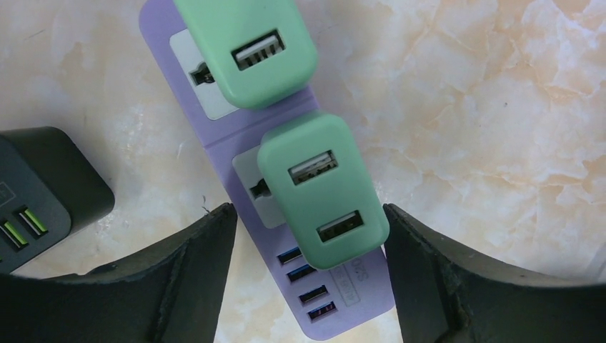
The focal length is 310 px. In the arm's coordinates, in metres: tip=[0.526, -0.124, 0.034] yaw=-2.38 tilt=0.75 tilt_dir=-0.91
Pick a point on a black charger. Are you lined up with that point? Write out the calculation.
Black charger: at (43, 186)
Going straight down, the gripper lands at: (308, 211)
Gap right in the picture: about -0.104 m
Gap up in the picture: about 0.017 m
Picture right, in the arm's axes = (cos(yaw), sin(yaw)) = (cos(-2.38), sin(-2.38)) = (-0.724, -0.690)
Picture up, in the arm's axes = (-sin(yaw), cos(yaw)) = (0.690, -0.724)
Move = gap right * picture right + gap up * picture up = -0.104 * (-0.724, -0.690) + 0.017 * (0.690, -0.724) = (0.087, 0.059) m
Goal = tip + move = (0.526, -0.124) + (0.087, 0.059) = (0.613, -0.065) m
Distance to move = sqrt(0.087^2 + 0.059^2) = 0.105 m
Lined up (within 0.02 m)? 0.105 >= 0.02, so no
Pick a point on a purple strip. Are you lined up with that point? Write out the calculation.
Purple strip: at (227, 146)
Going straight down, the gripper lands at: (308, 211)
Gap right in the picture: about -0.033 m
Gap up in the picture: about 0.032 m
Picture right, in the arm's axes = (cos(yaw), sin(yaw)) = (cos(-2.38), sin(-2.38)) = (-0.724, -0.690)
Picture up, in the arm's axes = (-sin(yaw), cos(yaw)) = (0.690, -0.724)
Move = gap right * picture right + gap up * picture up = -0.033 * (-0.724, -0.690) + 0.032 * (0.690, -0.724) = (0.046, 0.000) m
Goal = tip + move = (0.526, -0.124) + (0.046, 0.000) = (0.572, -0.124) m
Distance to move = sqrt(0.046^2 + 0.000^2) = 0.046 m
Lined up (within 0.02 m)? 0.046 >= 0.02, so no
